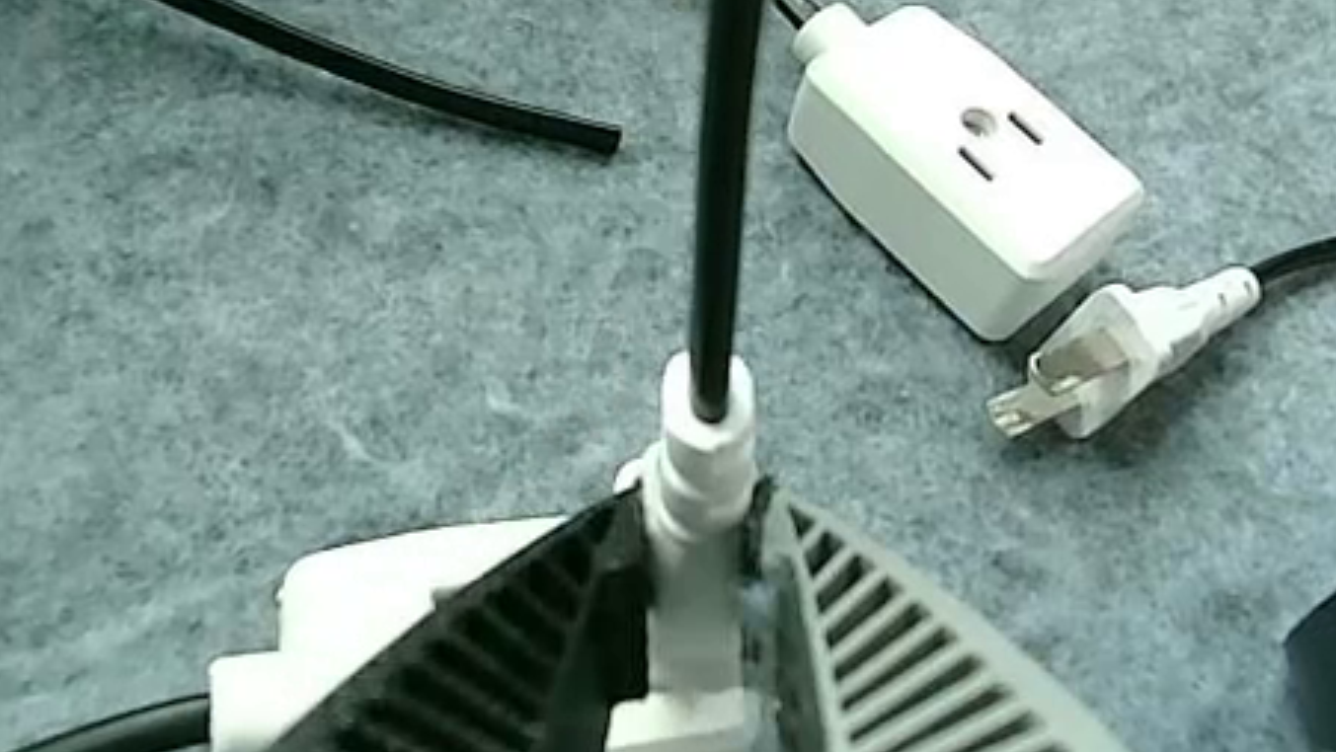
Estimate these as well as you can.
- Length of the white plug located at (x=976, y=182)? [centimetres]
= 5.7
- Guess how far the white plug located at (x=976, y=182) is from the lens. [centimetres]
= 19.3
- Please check if the white plug located at (x=976, y=182)'s width goes beyond 2 cm.
= yes
